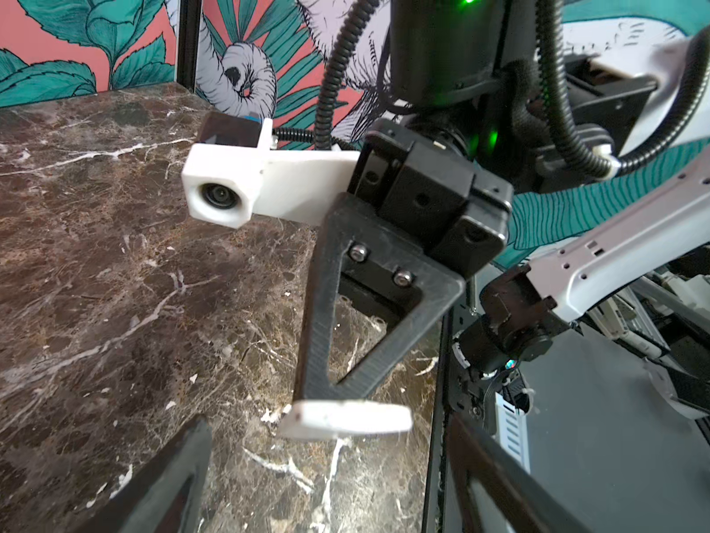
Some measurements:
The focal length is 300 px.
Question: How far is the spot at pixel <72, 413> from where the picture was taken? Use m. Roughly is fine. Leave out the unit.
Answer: 0.22

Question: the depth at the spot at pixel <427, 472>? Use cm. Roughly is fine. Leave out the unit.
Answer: 34

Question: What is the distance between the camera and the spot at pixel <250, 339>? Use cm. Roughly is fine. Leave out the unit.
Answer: 33

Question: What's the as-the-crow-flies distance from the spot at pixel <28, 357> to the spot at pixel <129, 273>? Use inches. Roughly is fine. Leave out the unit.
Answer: 4

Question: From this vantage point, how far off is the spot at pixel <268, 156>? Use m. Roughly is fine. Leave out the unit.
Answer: 0.14

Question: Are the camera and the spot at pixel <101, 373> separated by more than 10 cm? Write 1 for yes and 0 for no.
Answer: 1

